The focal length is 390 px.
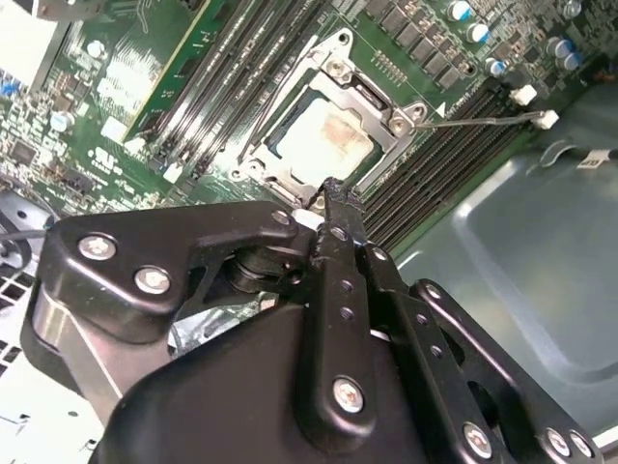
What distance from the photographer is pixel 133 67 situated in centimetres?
19.5

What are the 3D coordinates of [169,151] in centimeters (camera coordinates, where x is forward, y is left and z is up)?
(21.0, 7.6, 4.3)

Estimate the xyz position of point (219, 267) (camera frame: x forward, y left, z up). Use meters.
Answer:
(0.098, 0.022, -0.009)

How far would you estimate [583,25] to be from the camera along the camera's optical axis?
189mm

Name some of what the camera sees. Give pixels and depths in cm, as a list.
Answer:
- thin silver lever rod [478,120]: 20.6 cm
- cpu [323,135]: 20.8 cm

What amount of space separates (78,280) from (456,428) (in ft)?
0.225

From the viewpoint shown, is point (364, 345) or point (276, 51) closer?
point (364, 345)

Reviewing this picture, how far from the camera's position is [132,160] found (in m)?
0.221

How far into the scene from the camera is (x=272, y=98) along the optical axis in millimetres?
203

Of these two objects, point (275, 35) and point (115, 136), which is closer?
point (275, 35)

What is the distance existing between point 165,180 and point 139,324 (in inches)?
7.00

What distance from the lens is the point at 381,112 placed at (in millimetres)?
207

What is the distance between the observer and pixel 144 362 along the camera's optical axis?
0.216 ft

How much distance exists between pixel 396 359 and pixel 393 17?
0.530 feet

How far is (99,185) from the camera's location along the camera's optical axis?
22.9 centimetres

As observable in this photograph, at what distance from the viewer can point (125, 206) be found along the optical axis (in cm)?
23.7

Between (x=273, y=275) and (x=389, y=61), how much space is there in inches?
5.50

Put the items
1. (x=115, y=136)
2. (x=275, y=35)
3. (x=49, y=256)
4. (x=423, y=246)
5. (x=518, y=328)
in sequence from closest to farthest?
(x=49, y=256) → (x=518, y=328) → (x=275, y=35) → (x=115, y=136) → (x=423, y=246)
